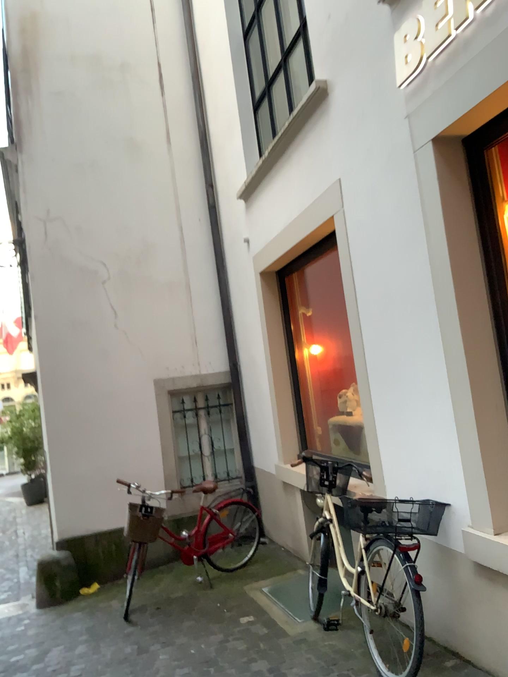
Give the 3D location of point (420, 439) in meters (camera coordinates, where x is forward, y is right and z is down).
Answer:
(3.15, 0.94, 0.60)

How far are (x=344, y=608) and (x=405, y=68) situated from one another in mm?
3351

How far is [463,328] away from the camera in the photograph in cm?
276

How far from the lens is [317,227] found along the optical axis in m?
4.20

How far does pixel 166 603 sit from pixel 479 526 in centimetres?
311

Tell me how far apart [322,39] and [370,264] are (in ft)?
5.16

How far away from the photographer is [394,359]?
335cm

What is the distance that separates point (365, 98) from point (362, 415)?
1986mm

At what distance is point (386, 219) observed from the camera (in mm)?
3281

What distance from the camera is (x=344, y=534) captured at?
3498 millimetres

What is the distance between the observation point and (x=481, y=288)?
110 inches

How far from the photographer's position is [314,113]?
4.09 meters

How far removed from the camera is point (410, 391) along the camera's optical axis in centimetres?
321

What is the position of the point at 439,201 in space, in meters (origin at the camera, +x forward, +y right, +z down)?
(2.80, 0.93, -0.65)

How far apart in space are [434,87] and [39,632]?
486 cm

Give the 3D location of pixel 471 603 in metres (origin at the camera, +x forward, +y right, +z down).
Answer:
(2.86, 1.11, 1.38)

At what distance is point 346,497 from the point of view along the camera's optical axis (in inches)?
133

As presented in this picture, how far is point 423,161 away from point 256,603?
11.5ft
